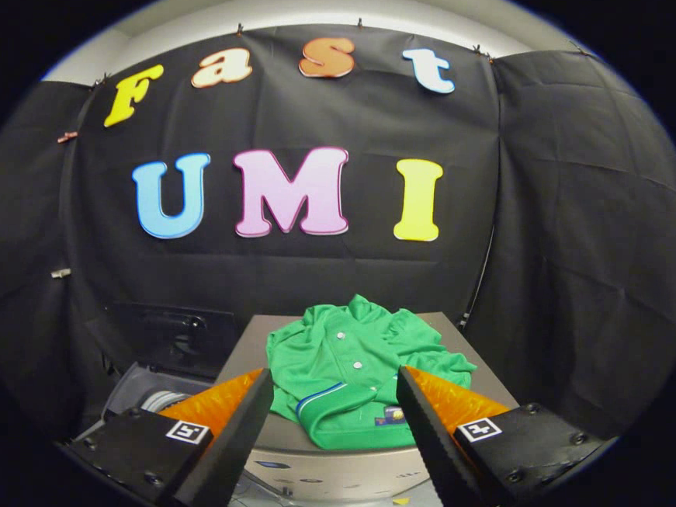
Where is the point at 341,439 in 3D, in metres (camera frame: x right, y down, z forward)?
(0.003, 0.199, 0.178)

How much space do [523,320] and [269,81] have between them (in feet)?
4.108

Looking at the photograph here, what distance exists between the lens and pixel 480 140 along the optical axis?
0.765 m

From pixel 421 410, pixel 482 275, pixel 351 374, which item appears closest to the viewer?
pixel 421 410

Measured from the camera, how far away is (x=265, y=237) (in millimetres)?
773

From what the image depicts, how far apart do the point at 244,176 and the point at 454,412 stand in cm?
81.3

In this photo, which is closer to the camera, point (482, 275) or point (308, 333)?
point (308, 333)

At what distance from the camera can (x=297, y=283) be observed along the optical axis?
812 mm

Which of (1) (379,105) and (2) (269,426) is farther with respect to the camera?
(1) (379,105)

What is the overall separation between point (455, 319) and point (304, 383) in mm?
850

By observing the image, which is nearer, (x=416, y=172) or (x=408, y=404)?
(x=408, y=404)

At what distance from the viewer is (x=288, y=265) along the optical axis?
2.616ft

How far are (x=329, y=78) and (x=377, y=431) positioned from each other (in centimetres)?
102.4

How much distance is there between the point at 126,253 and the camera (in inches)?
28.20

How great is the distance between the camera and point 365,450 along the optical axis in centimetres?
16.5

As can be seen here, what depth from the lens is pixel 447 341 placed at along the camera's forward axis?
0.341m

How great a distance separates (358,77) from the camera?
0.688 m

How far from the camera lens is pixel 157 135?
65.1 centimetres

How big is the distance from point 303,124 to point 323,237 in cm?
42.7

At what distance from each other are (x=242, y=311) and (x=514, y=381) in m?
0.994

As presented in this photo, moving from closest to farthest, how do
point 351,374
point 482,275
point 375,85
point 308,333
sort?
point 351,374, point 308,333, point 375,85, point 482,275

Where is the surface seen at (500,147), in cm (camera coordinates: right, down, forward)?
(63.2, -48.9, 76.5)

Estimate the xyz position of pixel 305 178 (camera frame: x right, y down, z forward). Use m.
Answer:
(-0.099, -0.263, 0.747)
